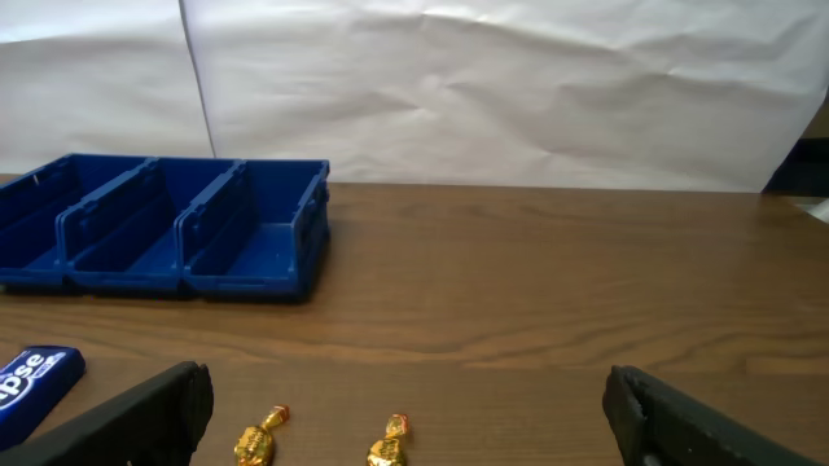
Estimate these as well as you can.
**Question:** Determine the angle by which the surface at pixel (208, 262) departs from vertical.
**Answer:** 3°.

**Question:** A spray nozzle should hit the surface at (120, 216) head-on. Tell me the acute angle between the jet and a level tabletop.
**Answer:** 1°.

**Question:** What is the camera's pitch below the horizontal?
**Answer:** 30°.

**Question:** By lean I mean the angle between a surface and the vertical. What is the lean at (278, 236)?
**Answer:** 88°.

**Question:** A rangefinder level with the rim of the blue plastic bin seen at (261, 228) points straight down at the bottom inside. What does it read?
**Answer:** 3 inches.

